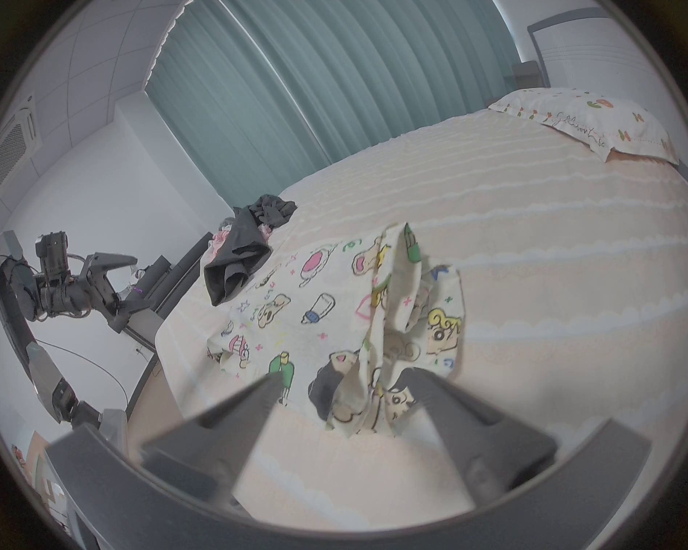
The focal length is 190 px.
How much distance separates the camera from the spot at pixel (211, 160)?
approx. 177.0 cm

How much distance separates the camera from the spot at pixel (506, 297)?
approx. 12.8 cm

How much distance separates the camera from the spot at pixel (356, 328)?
approx. 13.7 cm

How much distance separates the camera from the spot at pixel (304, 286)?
approx. 20.1 cm

